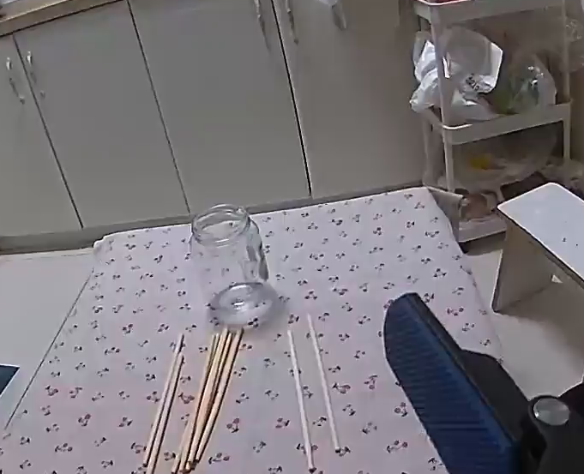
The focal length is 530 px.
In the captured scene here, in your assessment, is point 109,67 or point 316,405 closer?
point 316,405

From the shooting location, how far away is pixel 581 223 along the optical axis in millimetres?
903

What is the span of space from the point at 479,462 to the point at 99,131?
4.958ft

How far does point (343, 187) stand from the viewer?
153.8 centimetres

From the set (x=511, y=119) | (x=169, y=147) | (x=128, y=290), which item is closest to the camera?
(x=128, y=290)

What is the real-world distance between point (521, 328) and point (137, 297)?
2.641 feet

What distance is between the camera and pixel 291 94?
137.7cm

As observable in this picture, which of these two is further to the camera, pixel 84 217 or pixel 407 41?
pixel 84 217

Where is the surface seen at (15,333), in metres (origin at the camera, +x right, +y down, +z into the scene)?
(-0.758, 0.294, 1.325)

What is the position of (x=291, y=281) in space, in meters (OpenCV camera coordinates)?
(0.000, 0.057, 0.675)

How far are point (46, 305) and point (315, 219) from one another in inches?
39.35

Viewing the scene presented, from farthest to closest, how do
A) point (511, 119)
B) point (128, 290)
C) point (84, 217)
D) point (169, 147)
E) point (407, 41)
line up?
point (84, 217)
point (169, 147)
point (407, 41)
point (511, 119)
point (128, 290)

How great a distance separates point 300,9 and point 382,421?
3.505 ft

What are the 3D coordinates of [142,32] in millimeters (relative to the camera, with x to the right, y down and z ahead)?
(-384, -541, 1279)

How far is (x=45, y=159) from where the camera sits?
149.0cm

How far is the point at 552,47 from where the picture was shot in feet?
3.600

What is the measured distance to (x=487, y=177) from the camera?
125.5cm

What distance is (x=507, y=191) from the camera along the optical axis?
1289 mm

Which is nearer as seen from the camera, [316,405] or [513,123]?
[316,405]

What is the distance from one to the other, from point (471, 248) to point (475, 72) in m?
0.458

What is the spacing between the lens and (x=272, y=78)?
1353mm

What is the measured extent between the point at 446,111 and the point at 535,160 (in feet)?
1.029

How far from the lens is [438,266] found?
639 millimetres
